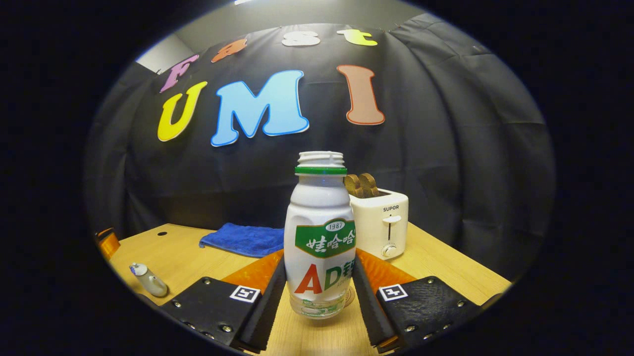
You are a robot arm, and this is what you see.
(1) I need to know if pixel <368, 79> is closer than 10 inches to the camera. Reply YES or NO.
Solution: NO
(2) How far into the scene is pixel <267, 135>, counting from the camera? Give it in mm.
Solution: 458 millimetres
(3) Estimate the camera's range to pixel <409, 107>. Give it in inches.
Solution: 18.8 inches
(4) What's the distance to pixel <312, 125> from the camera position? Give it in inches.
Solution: 18.4 inches
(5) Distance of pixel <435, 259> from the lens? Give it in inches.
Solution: 9.6 inches
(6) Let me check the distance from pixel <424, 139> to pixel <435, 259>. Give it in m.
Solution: 0.460 metres
